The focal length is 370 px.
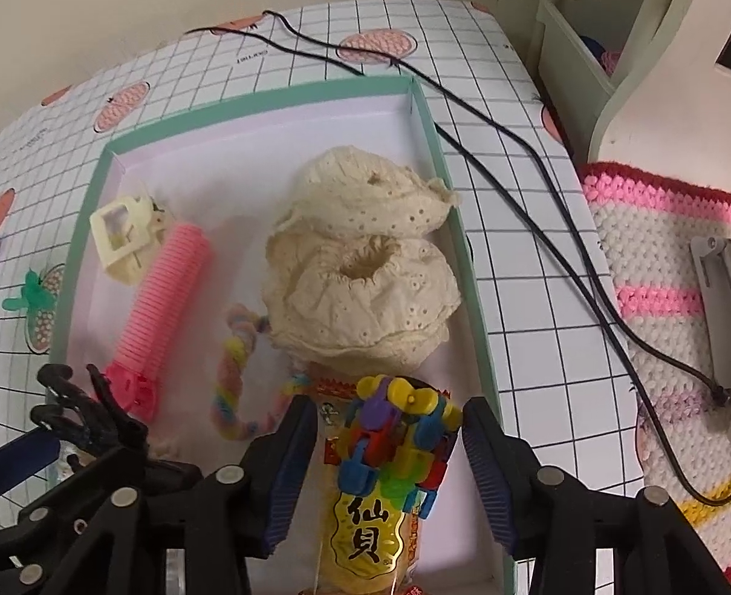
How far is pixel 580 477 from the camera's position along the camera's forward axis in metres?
0.146

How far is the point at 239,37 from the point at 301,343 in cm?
34.5

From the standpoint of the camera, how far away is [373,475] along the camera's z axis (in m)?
0.099

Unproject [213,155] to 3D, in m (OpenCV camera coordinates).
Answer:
(-0.107, -0.099, 0.232)

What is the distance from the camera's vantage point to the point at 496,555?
0.130 m

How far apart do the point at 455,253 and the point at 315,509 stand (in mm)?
135

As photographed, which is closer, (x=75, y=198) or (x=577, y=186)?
(x=577, y=186)

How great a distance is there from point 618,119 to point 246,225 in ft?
0.792

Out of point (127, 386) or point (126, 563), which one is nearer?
point (126, 563)

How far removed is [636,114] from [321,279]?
0.216m

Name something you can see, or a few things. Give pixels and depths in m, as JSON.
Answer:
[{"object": "yellow snack packet", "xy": [367, 539], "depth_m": 0.121}, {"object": "colourful block toy", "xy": [396, 431], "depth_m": 0.104}]

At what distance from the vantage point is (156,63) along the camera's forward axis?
1.011 ft

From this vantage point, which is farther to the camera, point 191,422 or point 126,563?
point 191,422

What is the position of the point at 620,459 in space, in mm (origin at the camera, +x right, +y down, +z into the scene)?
(131, 84, 146)

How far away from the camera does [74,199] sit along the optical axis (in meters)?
0.241

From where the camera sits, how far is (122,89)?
0.298 metres

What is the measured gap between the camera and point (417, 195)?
14.8cm

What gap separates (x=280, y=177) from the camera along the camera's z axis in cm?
21.9
